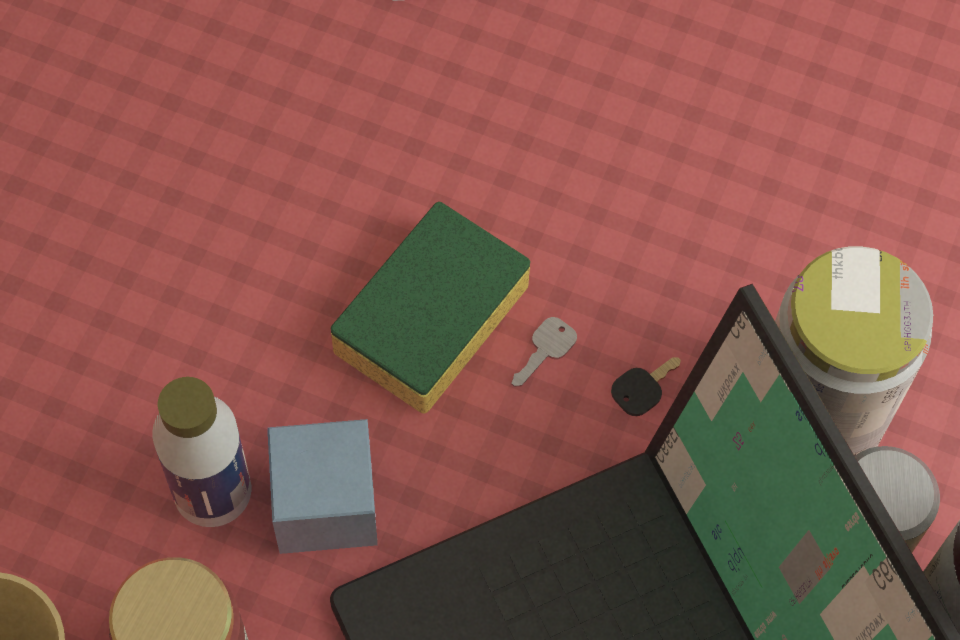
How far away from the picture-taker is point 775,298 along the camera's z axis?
1.207 meters

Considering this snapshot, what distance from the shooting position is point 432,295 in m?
1.165

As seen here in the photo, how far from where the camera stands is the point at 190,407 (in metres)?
1.026

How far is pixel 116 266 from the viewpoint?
1.208 metres

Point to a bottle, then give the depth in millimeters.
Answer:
(201, 453), 1046 millimeters

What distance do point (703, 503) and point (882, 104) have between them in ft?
1.078

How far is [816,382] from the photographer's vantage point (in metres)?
1.040

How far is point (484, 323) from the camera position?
3.825ft

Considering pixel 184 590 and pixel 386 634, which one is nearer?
pixel 184 590

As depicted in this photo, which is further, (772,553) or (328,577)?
(328,577)

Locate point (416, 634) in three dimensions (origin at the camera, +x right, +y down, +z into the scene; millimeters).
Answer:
(-36, 178, 1097)

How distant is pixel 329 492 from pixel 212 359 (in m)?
0.144

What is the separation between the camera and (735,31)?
1292mm

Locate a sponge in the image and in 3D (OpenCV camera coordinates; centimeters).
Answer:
[430,306], at (-3.0, -0.8, 116.2)

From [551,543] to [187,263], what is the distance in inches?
11.46

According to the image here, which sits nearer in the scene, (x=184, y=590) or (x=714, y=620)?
(x=184, y=590)

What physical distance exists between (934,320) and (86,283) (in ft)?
1.724

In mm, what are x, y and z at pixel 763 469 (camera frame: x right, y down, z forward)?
(149, 79, 1021)

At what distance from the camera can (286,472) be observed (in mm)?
1090
